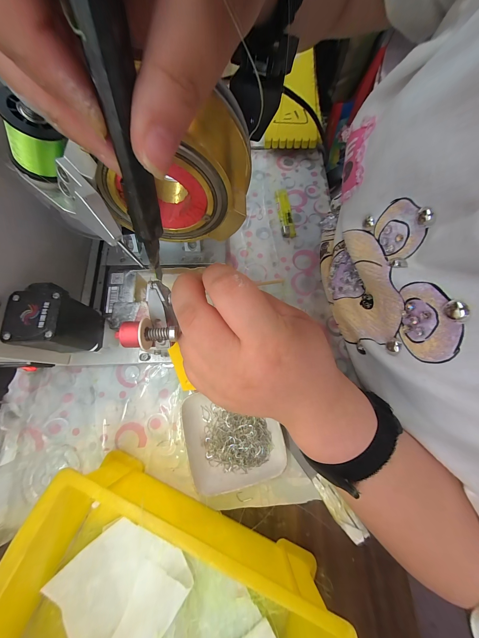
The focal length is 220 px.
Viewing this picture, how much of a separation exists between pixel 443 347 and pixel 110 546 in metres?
0.333

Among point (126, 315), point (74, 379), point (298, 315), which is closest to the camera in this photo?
point (298, 315)

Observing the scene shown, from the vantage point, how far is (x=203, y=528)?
0.181m

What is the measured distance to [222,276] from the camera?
106mm

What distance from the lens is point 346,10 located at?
0.186m

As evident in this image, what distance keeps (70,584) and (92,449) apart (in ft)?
0.350

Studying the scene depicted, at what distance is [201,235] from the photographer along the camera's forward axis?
19.3cm

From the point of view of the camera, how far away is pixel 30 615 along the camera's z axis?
0.203 metres

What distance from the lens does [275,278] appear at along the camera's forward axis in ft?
0.980

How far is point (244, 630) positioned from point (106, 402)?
24.5 cm

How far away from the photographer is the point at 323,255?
29.3 cm

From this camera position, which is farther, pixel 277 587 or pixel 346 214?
pixel 346 214

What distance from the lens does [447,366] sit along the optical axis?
0.478 ft

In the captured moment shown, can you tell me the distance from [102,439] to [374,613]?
313 millimetres

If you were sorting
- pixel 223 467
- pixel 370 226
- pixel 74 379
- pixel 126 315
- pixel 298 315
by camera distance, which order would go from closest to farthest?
pixel 298 315, pixel 126 315, pixel 370 226, pixel 223 467, pixel 74 379

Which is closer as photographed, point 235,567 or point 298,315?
point 298,315

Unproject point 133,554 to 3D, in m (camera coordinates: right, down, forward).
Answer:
(-0.099, 0.220, 0.206)

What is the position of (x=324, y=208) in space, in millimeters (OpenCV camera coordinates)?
(127, -165, 330)

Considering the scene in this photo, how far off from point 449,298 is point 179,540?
24.8cm

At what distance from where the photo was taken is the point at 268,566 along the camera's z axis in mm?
168

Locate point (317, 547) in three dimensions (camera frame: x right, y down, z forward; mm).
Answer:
(76, 223, 215)

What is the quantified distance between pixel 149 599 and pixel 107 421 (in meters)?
0.155

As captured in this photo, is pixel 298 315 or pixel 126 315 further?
pixel 126 315
